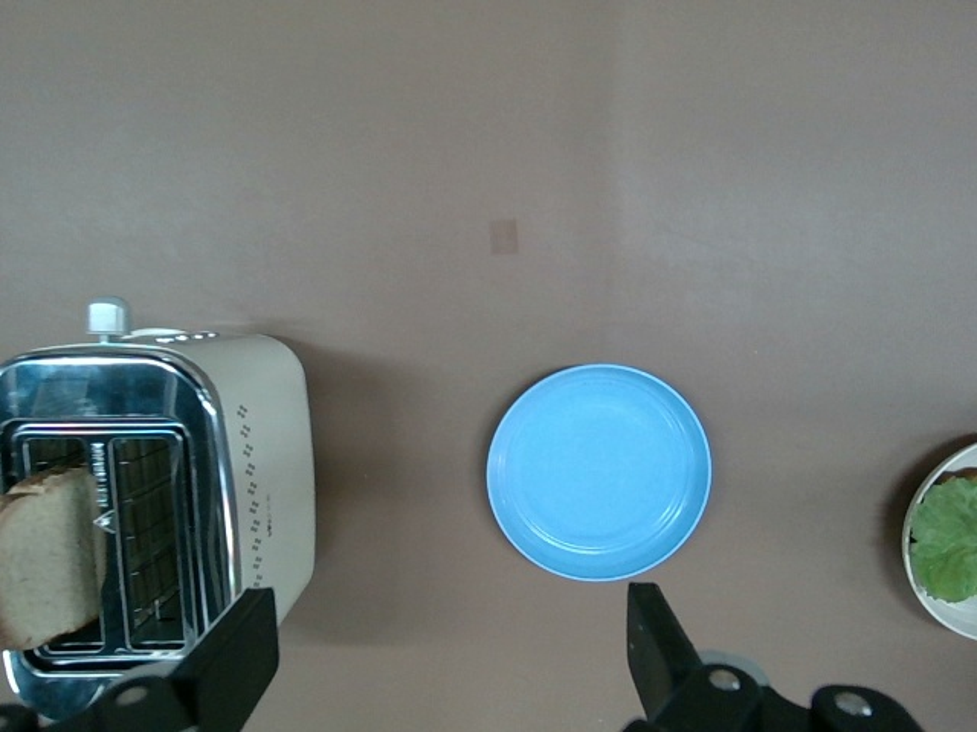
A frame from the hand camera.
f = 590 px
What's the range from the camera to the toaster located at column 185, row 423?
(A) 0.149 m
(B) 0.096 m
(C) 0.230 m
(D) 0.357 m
D
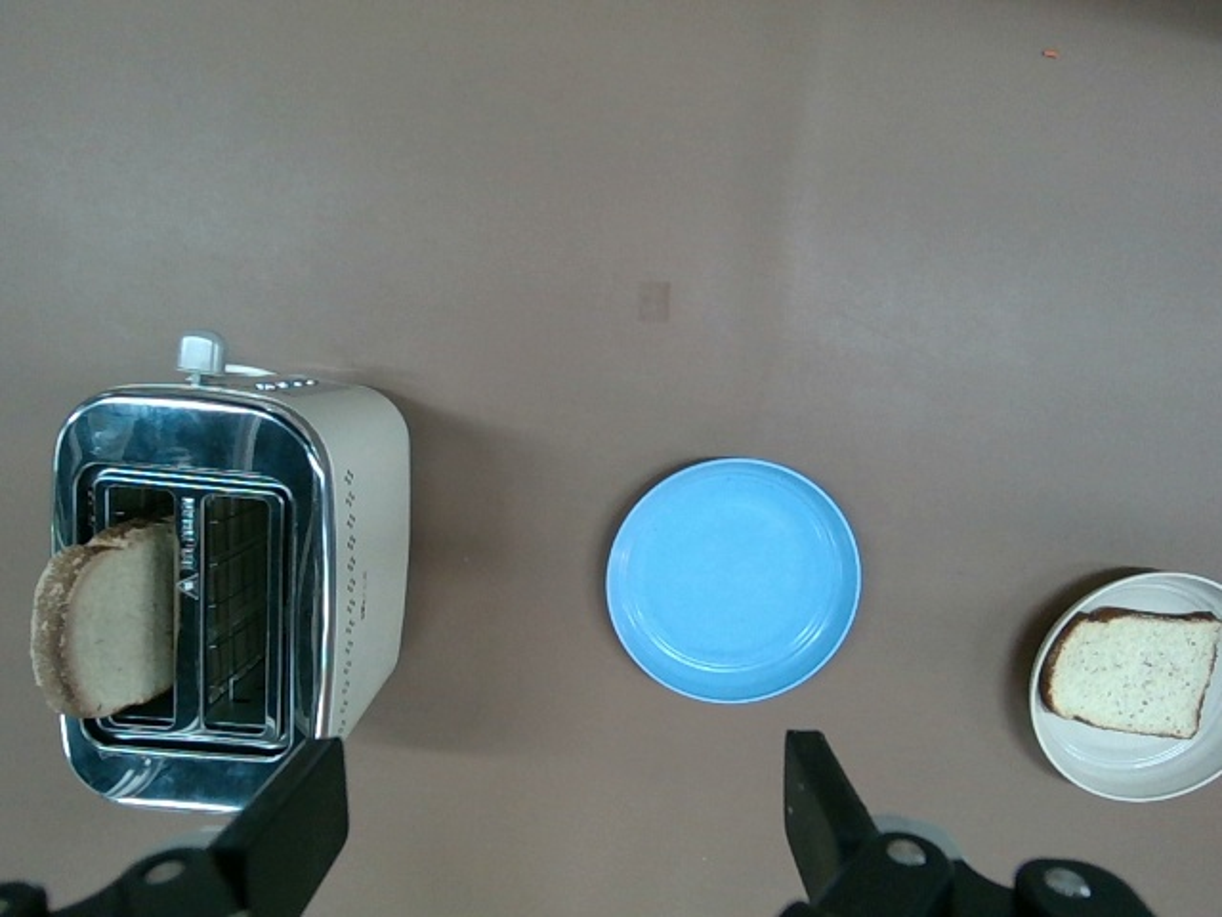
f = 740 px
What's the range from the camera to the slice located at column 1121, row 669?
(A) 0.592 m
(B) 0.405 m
A
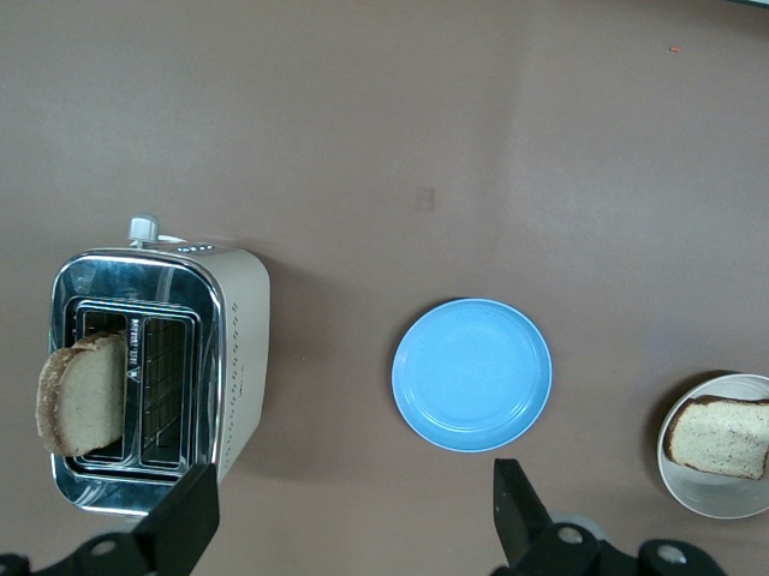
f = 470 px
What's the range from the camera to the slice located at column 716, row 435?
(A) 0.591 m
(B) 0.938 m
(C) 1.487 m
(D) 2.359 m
A
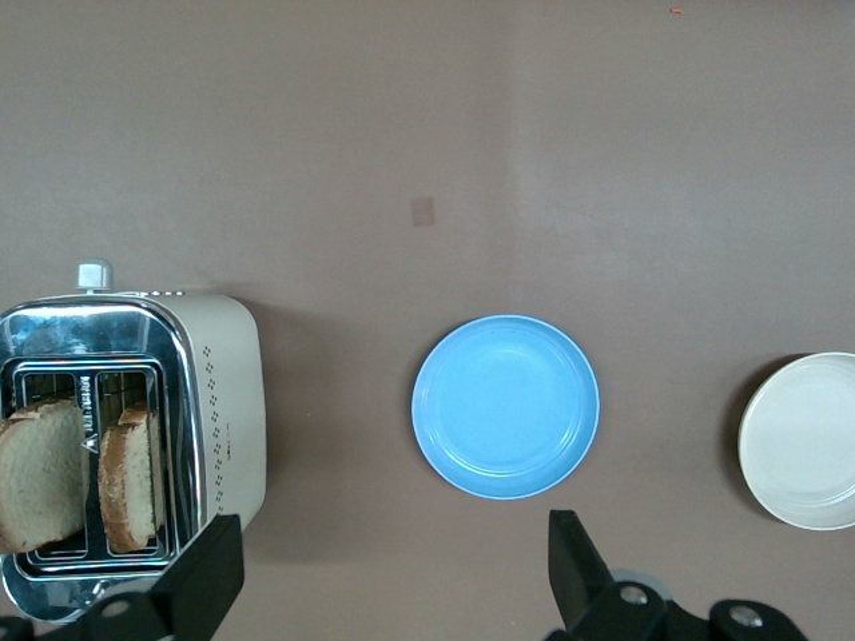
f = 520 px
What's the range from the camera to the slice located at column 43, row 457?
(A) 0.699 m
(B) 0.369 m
B
